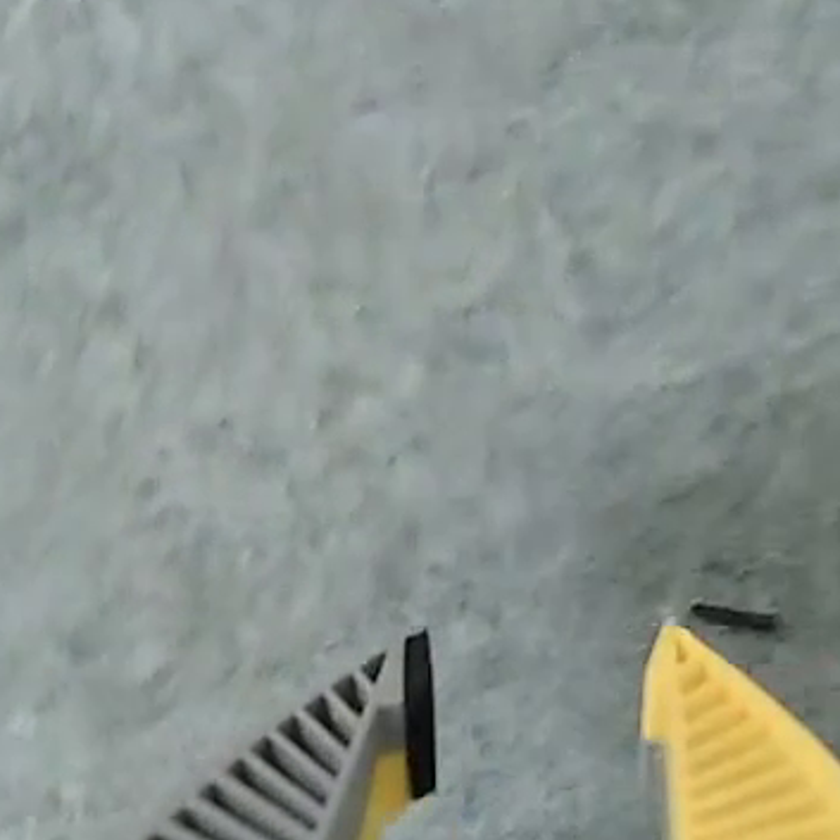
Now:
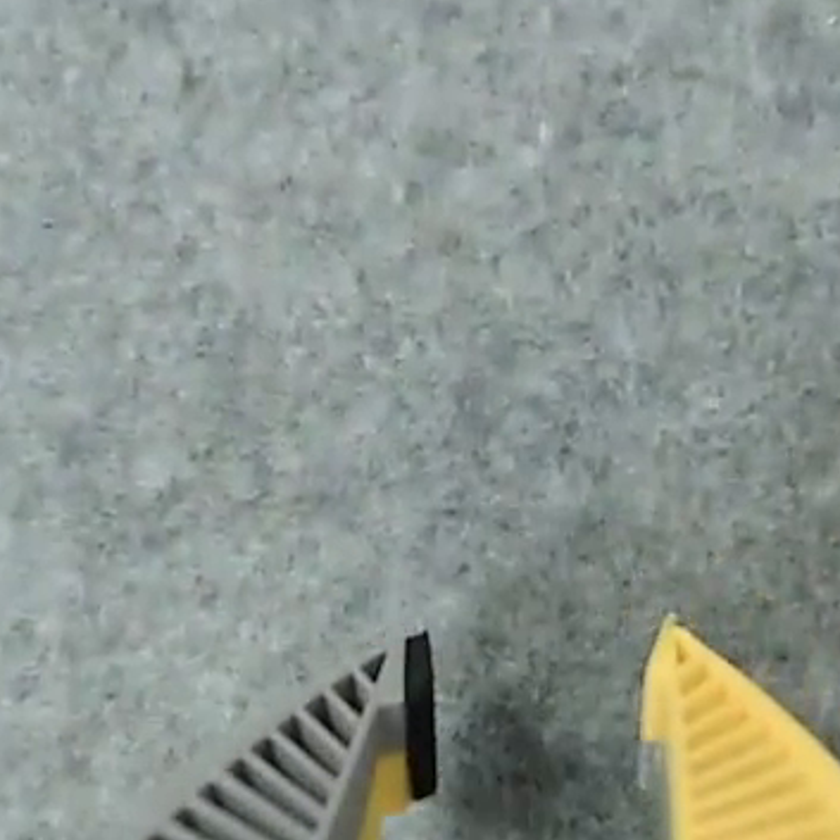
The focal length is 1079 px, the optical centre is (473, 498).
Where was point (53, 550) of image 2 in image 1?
[69, 737]
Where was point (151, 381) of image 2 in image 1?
[133, 591]
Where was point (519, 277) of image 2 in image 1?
[411, 474]
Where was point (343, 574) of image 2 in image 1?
hidden
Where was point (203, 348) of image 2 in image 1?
[173, 560]
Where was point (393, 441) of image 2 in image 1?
[329, 615]
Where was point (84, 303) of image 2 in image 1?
[76, 536]
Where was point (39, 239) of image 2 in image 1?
[36, 490]
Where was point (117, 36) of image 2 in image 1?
[83, 328]
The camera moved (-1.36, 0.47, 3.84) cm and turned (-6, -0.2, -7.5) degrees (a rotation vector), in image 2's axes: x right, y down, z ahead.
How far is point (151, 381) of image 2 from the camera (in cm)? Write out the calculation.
In image 1: (133, 591)
Lens distortion: small
Without the rotation = (133, 591) rotated by (6, 0.2, 7.5) degrees = (136, 433)
Shift in y = 433 − 381 = 52 px
Pixels from centre = 433 − 498 = -65 px
Depth = (focal length × move down − pixels from centre × move ahead) ÷ shift = (1079 × 0.47 − (-65) × 3.84) ÷ 52 = (507.13 − (-249.6)) ÷ 52 = 756.73 ÷ 52 = 14.6 cm
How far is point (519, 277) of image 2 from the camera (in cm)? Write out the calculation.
In image 1: (411, 474)
Lens distortion: small
Without the rotation = (411, 474) rotated by (6, 0.2, 7.5) degrees = (425, 353)
Shift in x = 425 − 519 = -94 px
Pixels from centre = 425 − 473 = -48 px
Depth = (focal length × move right − pixels from centre × move ahead) ÷ shift = (1079 × (-1.36) − (-48) × 3.84) ÷ (-94) = (-1467.44 − (-184.32)) ÷ (-94) = -1283.12 ÷ (-94) = 13.7 cm
